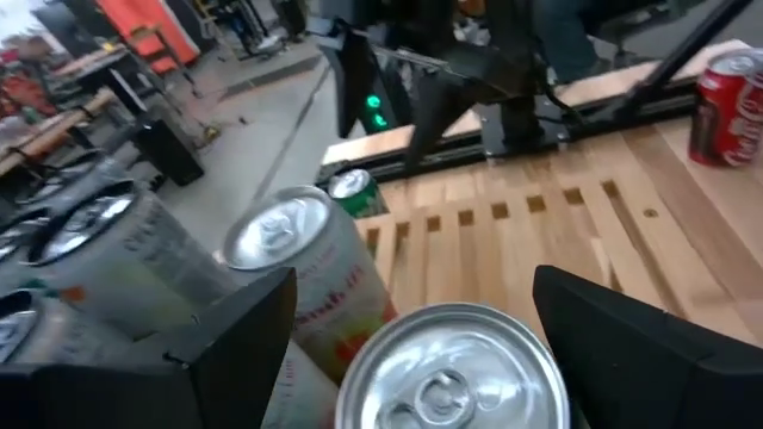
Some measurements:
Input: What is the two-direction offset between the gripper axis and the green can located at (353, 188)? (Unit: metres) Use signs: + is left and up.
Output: +0.050, -0.077
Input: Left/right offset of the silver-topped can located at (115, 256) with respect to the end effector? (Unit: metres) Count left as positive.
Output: +0.122
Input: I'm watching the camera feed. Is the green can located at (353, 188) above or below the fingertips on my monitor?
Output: above
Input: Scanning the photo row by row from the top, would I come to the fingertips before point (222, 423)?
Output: yes
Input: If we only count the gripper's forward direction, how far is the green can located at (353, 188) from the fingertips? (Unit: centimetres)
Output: 37.5
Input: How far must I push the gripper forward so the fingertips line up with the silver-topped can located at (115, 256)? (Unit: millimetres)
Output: 47
